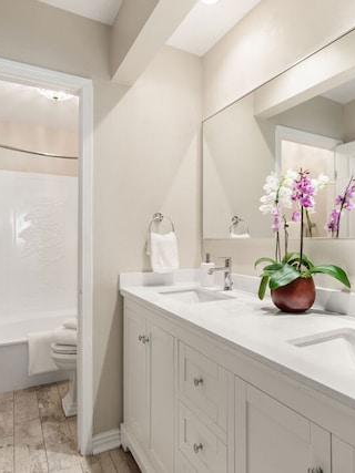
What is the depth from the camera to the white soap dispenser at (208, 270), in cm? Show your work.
Edges: (208, 253), (206, 287)
Actual size across the view ≈ 19.9 cm
Apparent size = √((208 - 206)² + (287 - 253)²) = 34 px
Focal length ≈ 330 px
Distance = focal length × actual size / apparent size = 330 × 19.9 / 34 = 193.1 cm
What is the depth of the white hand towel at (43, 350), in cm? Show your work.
Edges: (42, 331), (42, 373)
Actual size across the view ≈ 32.3 cm
Apparent size = 373 - 331 = 42 px
Distance = focal length × actual size / apparent size = 330 × 32.3 / 42 = 253.8 cm
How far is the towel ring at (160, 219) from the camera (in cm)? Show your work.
Edges: (148, 228), (175, 228)
Actual size across the view ≈ 16.6 cm
Apparent size = 175 - 148 = 27 px
Distance = focal length × actual size / apparent size = 330 × 16.6 / 27 = 202.9 cm
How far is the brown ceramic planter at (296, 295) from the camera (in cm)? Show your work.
Edges: (270, 295), (315, 295)
Actual size across the view ≈ 17.2 cm
Apparent size = 315 - 270 = 45 px
Distance = focal length × actual size / apparent size = 330 × 17.2 / 45 = 126.1 cm
